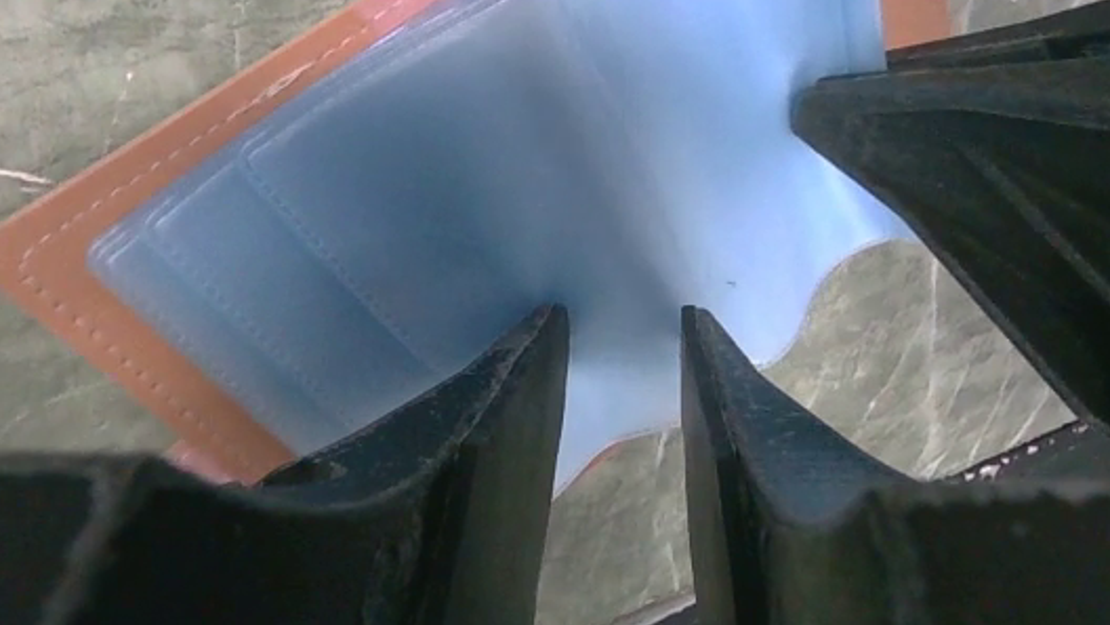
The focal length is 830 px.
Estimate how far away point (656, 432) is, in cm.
18.4
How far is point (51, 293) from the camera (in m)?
0.11
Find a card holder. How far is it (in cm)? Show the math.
Location: (568, 137)
Opposite edges: (248, 409), (878, 1)
Size in the image = √((878 − 248)² + (409 − 1)²) = 751 px
Real size ≈ 13.3 cm
Depth = focal length × real size / size in the image = 830 × 13.3 / 751 = 14.7 cm
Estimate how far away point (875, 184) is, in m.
0.15
